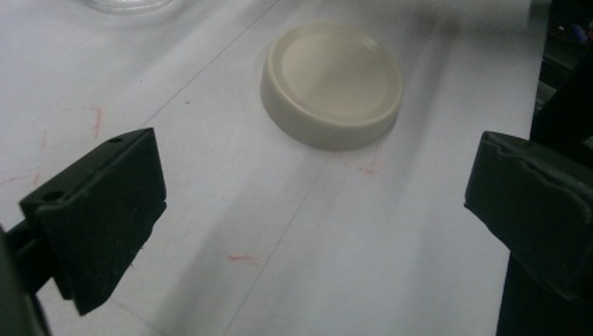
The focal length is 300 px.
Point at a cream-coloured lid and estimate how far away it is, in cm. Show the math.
Pixel: (332, 84)
Edges: (261, 72), (400, 100)
Span in the image = √((400 − 261)² + (100 − 72)²) = 142 px
Physical span ≈ 8.0 cm
Distance from the camera = focal length × physical span / span in the image = 300 × 8.0 / 142 = 16.9 cm
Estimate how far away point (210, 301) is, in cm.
12.8
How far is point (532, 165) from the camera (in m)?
0.067
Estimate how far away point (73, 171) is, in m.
0.064
